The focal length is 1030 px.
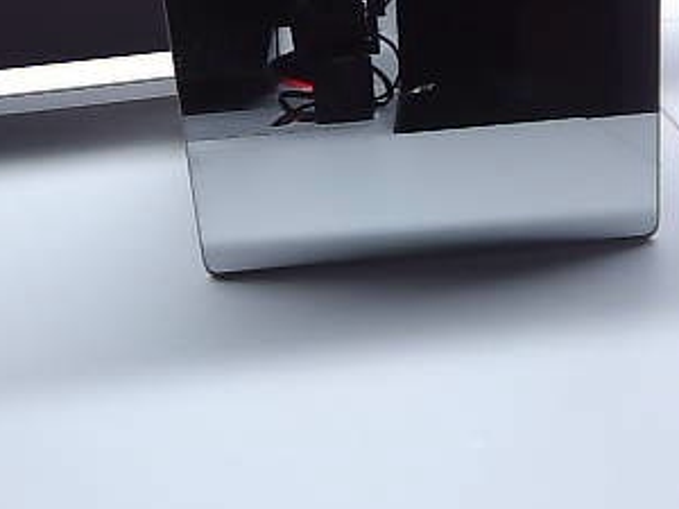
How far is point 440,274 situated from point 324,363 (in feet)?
0.25

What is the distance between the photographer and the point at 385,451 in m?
0.35

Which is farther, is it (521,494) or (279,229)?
(279,229)

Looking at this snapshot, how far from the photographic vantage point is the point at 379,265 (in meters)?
0.45

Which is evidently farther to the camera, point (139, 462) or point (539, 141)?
point (539, 141)

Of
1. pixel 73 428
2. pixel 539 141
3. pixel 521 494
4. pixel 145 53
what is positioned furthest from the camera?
pixel 145 53

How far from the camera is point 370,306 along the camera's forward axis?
42.5cm

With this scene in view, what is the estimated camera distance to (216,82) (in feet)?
1.36

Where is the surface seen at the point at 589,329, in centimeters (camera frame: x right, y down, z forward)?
(9.5, 2.8, 40.0)

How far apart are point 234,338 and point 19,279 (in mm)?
123

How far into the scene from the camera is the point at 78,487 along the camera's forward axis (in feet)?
1.14

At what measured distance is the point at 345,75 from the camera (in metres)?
0.42

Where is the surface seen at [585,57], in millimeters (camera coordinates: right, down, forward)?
(99, -79, 417)

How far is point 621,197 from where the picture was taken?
0.44 metres

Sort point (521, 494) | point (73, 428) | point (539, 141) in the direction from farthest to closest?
point (539, 141)
point (73, 428)
point (521, 494)

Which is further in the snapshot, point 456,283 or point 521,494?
point 456,283

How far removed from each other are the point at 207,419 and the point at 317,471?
0.05 meters

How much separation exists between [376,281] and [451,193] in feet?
0.16

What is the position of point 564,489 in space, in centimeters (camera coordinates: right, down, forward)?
(7.0, 7.3, 32.8)

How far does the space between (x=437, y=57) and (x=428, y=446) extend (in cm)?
15.8

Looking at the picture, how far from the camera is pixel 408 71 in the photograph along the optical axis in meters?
0.42

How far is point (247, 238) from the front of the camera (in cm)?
44.7

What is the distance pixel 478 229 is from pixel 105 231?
0.608ft
